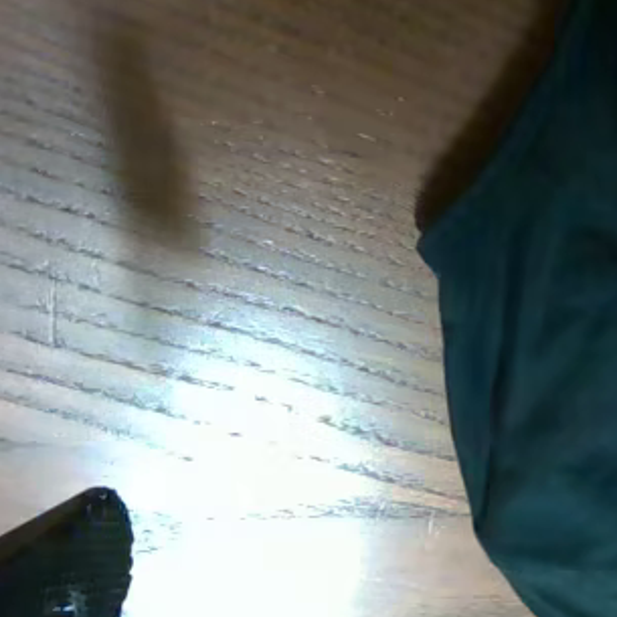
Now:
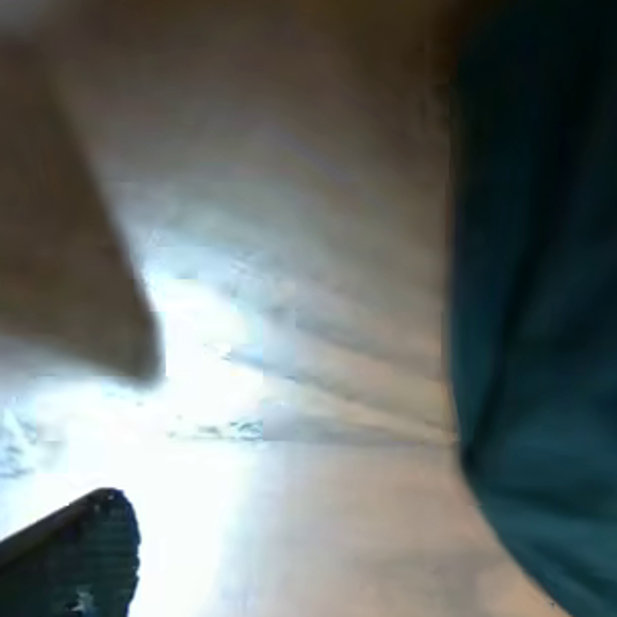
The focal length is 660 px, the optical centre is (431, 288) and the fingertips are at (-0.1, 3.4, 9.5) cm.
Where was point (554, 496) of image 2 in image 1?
[547, 551]
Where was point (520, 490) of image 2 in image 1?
[520, 547]
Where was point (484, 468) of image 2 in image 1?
[489, 531]
